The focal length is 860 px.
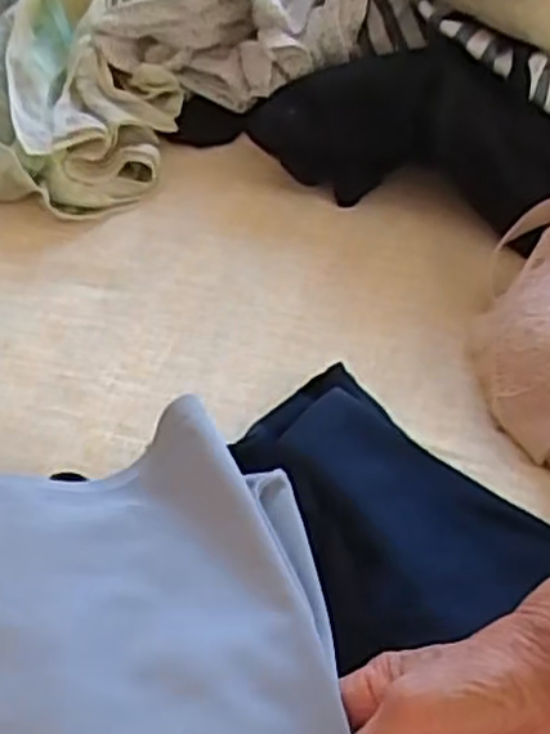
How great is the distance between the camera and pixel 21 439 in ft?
1.97

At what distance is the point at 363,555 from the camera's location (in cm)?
52.0

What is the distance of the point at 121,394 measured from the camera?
632 mm

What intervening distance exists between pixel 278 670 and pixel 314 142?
1.579 ft

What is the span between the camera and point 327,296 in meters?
0.71

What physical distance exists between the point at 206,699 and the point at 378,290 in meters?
0.41

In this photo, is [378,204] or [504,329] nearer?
[504,329]

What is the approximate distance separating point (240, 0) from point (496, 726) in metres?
0.65

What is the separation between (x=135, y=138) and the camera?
792 millimetres

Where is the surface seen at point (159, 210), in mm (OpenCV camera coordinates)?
(-97, -128, 757)

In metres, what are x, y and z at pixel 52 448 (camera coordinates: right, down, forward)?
(-0.153, 0.058, 0.593)

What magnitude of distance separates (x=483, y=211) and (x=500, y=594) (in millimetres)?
379

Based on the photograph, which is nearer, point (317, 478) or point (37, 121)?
point (317, 478)

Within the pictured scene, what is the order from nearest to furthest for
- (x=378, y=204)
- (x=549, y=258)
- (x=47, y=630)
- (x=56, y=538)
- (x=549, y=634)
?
(x=549, y=634) → (x=47, y=630) → (x=56, y=538) → (x=549, y=258) → (x=378, y=204)

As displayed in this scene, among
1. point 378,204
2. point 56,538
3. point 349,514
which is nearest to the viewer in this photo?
point 56,538

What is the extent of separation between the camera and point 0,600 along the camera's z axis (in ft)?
1.44

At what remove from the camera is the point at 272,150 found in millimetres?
763

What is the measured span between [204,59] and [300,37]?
98mm

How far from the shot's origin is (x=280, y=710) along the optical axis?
39.2 centimetres

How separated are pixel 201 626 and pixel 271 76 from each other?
524 mm

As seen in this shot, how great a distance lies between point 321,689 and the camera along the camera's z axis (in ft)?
1.31

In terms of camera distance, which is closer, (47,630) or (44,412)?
(47,630)

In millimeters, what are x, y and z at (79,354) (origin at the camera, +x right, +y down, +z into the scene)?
(-146, -7, 653)
